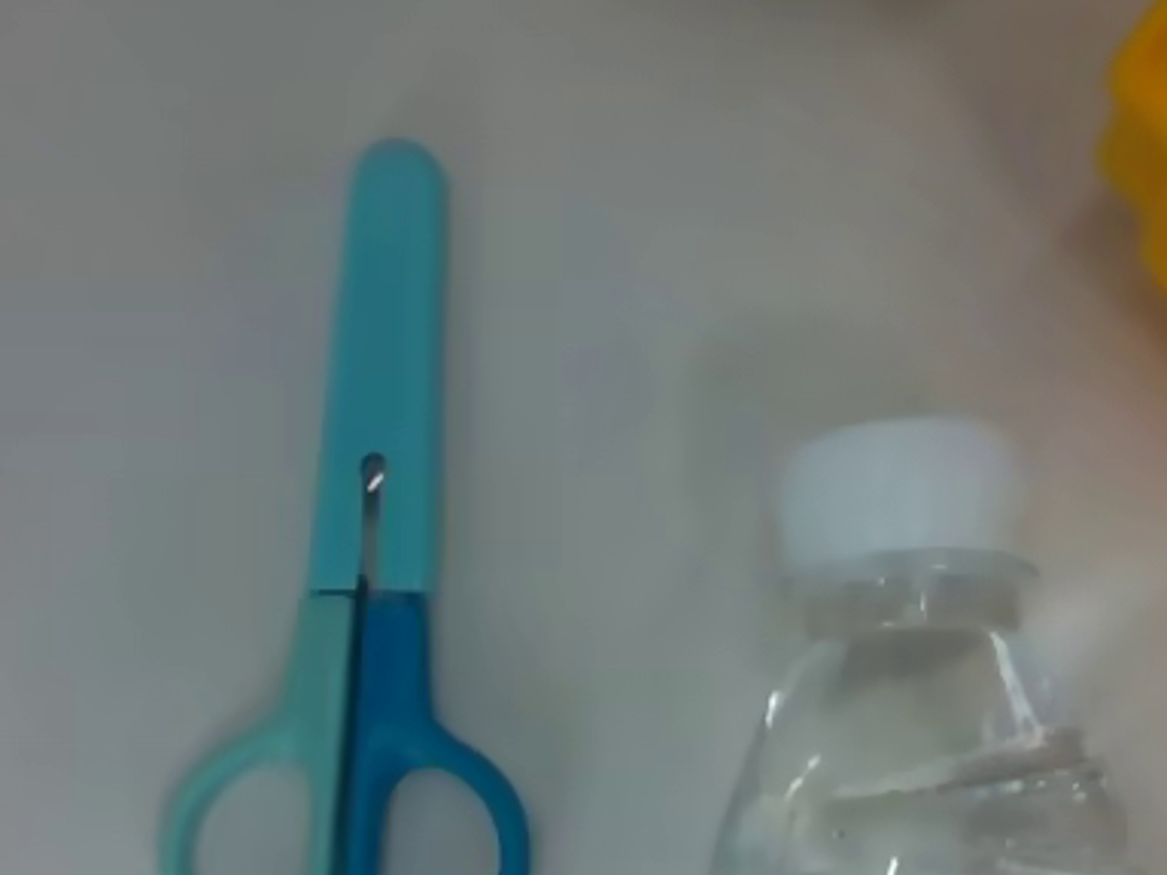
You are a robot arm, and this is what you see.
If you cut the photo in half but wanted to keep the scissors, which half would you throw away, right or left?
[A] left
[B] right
B
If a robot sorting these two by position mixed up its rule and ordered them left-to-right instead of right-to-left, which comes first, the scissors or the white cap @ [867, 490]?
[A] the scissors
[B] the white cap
A
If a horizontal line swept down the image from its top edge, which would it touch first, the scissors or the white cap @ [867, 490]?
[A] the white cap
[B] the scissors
A
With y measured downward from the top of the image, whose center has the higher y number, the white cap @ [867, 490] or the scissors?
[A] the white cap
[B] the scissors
B
